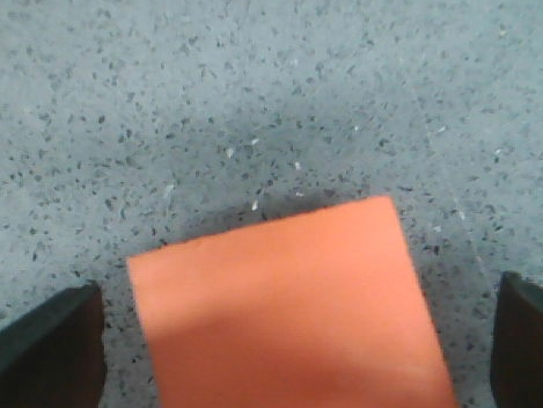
(1) From this vantage point, how far off is the spot at pixel (x=462, y=231)? Report lengths in mm. Roughly is fine.
Solution: 192
(2) Between the spot at pixel (x=376, y=191) and the spot at pixel (x=63, y=356), what's closest to the camera?
Solution: spot at pixel (x=63, y=356)
(3) Give the depth of the spot at pixel (x=456, y=388) relative to the camera. Report lengths in mm. Roughly is fine.
Solution: 177
(4) Between the spot at pixel (x=456, y=388) and the spot at pixel (x=332, y=117), what's the distance? Report lengths in mm. Roughly is fine.
Solution: 96
(5) As seen in the photo, which lies farther from the camera: the spot at pixel (x=332, y=117) or the spot at pixel (x=125, y=312)?
Solution: spot at pixel (x=332, y=117)
(6) I need the actual distance from the spot at pixel (x=462, y=231) to the spot at pixel (x=125, y=312), not the on-screen one. Report lengths in mm. Roughly is fine.
Solution: 112
